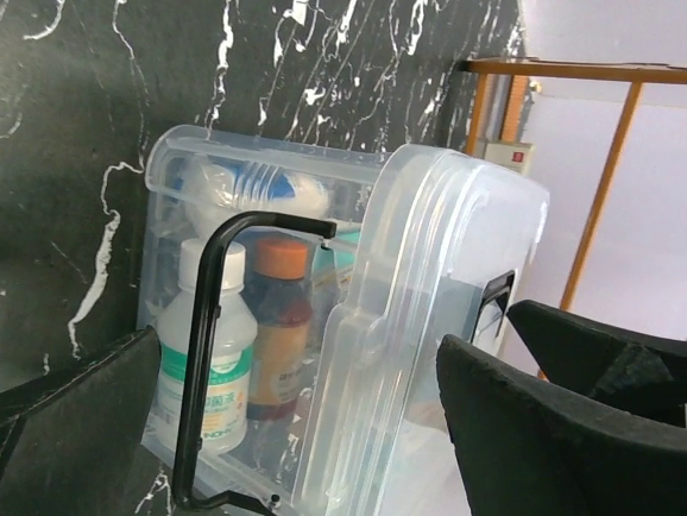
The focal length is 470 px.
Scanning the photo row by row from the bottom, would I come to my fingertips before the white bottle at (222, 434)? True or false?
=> false
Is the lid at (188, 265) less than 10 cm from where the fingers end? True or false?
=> true
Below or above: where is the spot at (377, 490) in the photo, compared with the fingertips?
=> below
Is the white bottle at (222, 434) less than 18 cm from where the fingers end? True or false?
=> true
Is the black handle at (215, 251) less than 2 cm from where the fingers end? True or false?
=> false
